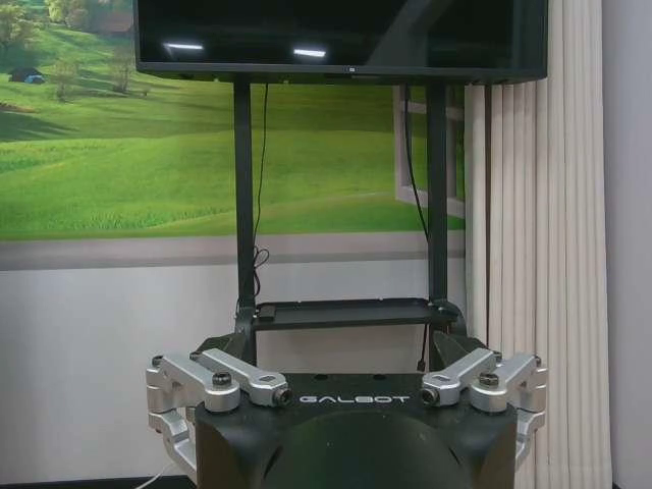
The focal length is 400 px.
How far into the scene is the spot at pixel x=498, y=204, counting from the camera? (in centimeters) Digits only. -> 106.9
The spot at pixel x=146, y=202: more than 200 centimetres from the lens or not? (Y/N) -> N.
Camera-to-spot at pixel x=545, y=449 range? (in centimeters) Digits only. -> 109.5
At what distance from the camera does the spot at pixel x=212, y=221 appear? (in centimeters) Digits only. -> 116.6
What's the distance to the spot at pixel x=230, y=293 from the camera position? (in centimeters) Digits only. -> 117.9
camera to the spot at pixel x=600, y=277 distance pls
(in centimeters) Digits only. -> 108.0
